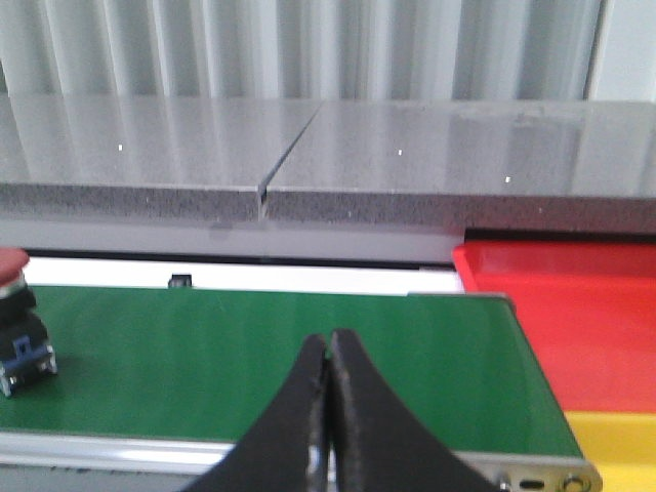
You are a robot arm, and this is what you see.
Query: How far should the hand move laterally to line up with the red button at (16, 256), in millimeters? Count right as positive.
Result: -172
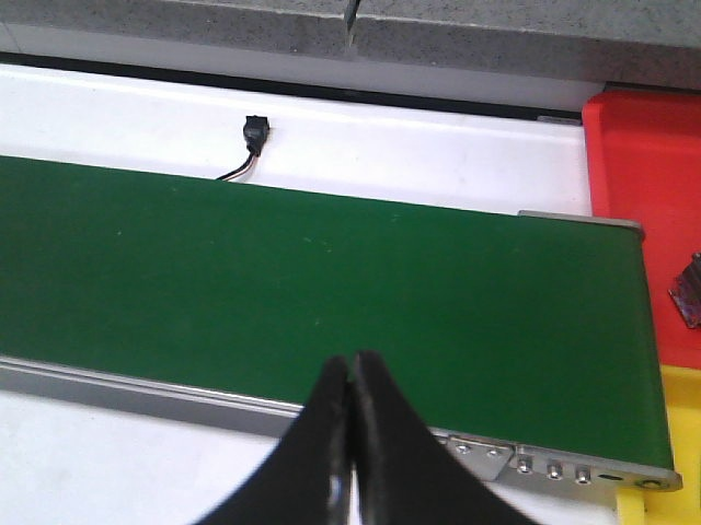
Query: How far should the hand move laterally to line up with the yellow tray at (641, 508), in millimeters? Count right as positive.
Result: 153
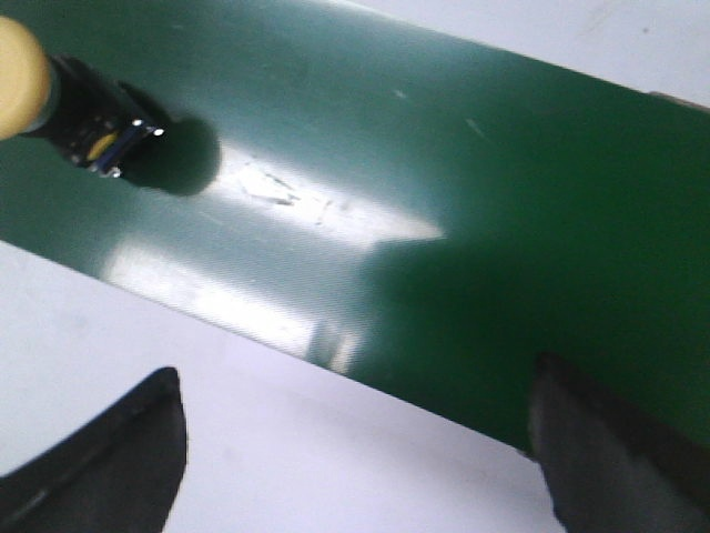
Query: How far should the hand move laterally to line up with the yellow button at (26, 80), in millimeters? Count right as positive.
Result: -98
